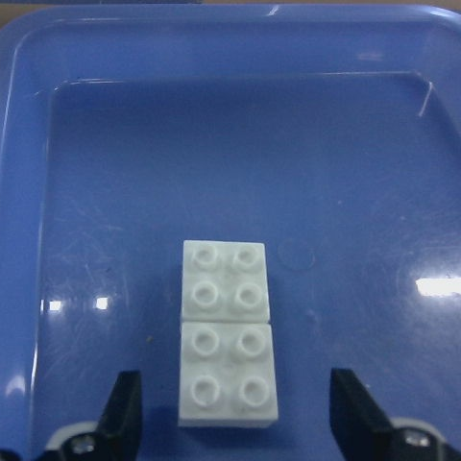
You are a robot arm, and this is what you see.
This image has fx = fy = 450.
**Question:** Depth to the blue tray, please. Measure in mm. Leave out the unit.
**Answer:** 236

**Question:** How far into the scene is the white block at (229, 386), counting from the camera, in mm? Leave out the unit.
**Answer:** 148

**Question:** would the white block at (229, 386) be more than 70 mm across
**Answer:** nope

